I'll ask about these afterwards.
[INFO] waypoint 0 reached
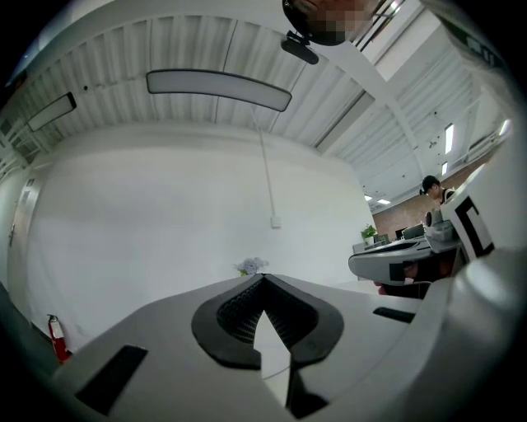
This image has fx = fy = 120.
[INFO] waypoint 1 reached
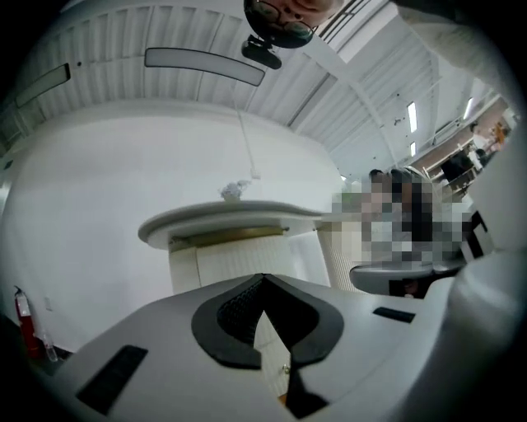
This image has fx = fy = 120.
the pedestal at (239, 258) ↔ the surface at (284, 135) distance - 2.173 m
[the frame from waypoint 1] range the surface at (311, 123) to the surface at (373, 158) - 2.713 m
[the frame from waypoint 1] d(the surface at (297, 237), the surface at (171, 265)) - 0.952 m
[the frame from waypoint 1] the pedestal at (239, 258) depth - 0.229 m
